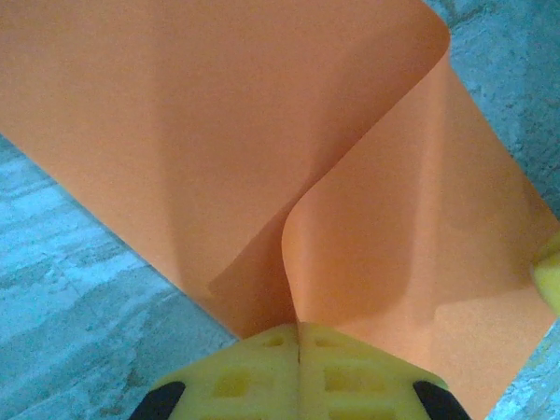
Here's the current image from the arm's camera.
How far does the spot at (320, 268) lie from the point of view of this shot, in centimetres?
9.3 centimetres.
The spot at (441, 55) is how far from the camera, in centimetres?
10.3 centimetres.
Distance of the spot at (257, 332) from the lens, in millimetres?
92 millimetres.
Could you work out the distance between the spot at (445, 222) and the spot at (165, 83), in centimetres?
8.4 centimetres.
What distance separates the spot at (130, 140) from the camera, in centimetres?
8.1 centimetres.
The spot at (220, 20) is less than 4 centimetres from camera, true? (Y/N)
N.
